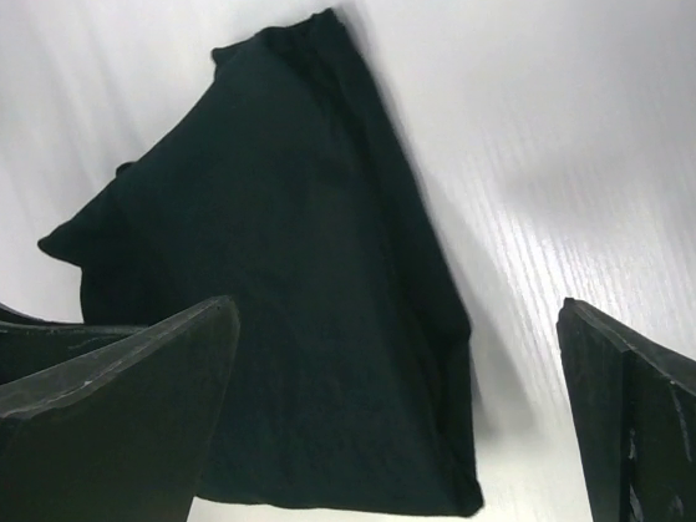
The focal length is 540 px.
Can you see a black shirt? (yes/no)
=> Yes
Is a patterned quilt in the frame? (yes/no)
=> No
